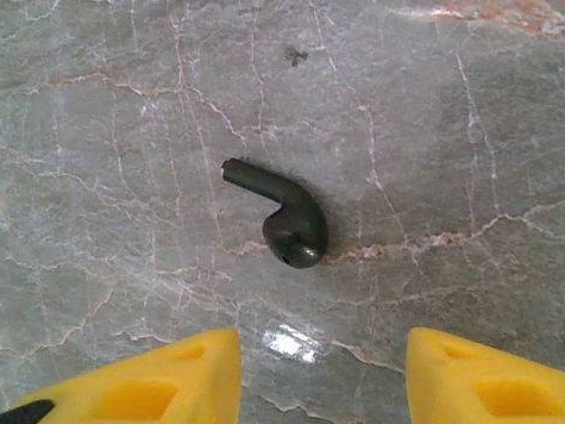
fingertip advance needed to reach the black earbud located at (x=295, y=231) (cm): 2.0
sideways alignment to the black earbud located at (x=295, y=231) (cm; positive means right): -0.6
